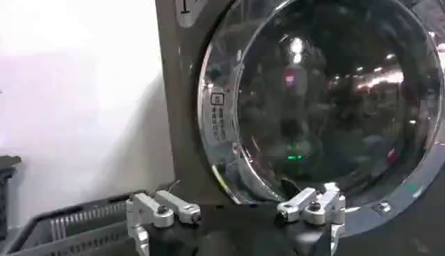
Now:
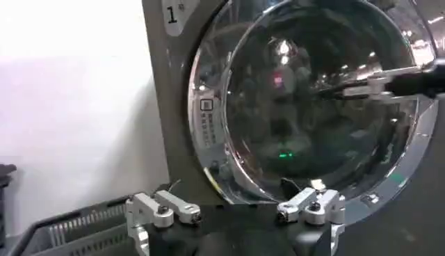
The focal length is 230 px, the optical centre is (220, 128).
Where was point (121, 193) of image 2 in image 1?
[124, 190]
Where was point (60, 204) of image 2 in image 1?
[63, 198]
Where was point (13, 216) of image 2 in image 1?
[16, 207]
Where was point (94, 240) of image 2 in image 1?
[94, 235]
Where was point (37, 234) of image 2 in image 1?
[38, 227]
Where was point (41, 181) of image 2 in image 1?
[45, 175]
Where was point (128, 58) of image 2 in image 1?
[137, 55]
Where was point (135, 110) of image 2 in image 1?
[142, 108]
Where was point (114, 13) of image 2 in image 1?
[125, 9]
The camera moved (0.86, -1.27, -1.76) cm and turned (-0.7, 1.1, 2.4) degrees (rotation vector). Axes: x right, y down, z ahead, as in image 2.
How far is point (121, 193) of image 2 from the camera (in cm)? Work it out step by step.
Same point in image 1: (124, 190)
Lens distortion: small
Without the rotation = (124, 190) rotated by (0.7, -1.1, -2.4) degrees = (122, 192)
Parallax in x = 122 − 121 = 1 px, too small to triangulate
Depth by eye ≈ 138.0 cm
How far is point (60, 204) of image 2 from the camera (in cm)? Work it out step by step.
Same point in image 1: (63, 198)
Lens distortion: small
Without the rotation = (63, 198) rotated by (0.7, -1.1, -2.4) degrees = (60, 203)
Parallax in y = 203 − 204 = -1 px, too small to triangulate
Depth by eye ≈ 132.5 cm
